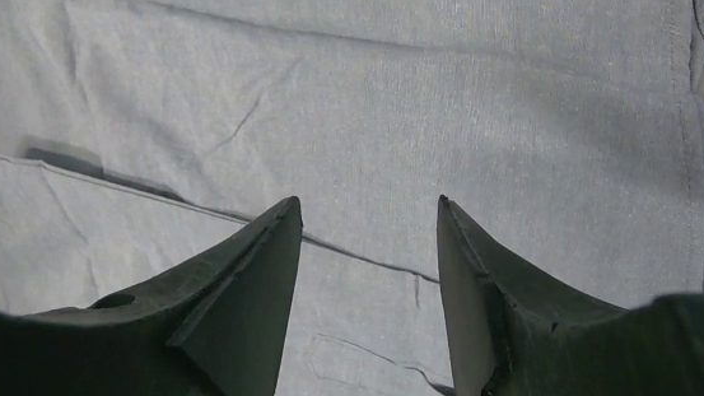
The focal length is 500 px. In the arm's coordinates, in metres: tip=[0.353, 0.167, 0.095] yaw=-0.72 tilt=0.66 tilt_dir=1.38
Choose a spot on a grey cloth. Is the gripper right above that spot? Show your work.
Grey cloth: pixel (364, 31)
Going straight down, the gripper lands at: (442, 136)
Error right in the image ≈ -0.037 m
Error up in the image ≈ 0.044 m
Image right, in the arm's axes = (cos(yaw), sin(yaw)) = (cos(-0.72), sin(-0.72)) = (0.752, -0.659)
Image up, in the arm's axes = (-sin(yaw), cos(yaw)) = (0.659, 0.752)
Move = error right × image right + error up × image up = -0.037 × (0.752, -0.659) + 0.044 × (0.659, 0.752) = (0.001, 0.057) m
New position = tip + move = (0.353, 0.167) + (0.001, 0.057) = (0.354, 0.224) m
Distance to move = √(0.001² + 0.057²) = 0.057 m
Lined up (within 0.02 m)? 0.057 ≥ 0.02, so no
